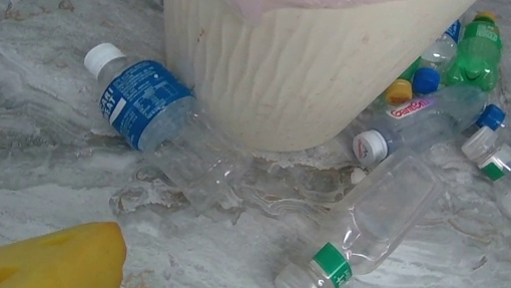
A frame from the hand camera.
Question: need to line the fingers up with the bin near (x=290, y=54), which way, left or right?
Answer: Aligning the TCP with the bin near (x=290, y=54) requires a shift to the left.

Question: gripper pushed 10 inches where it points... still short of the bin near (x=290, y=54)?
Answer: No

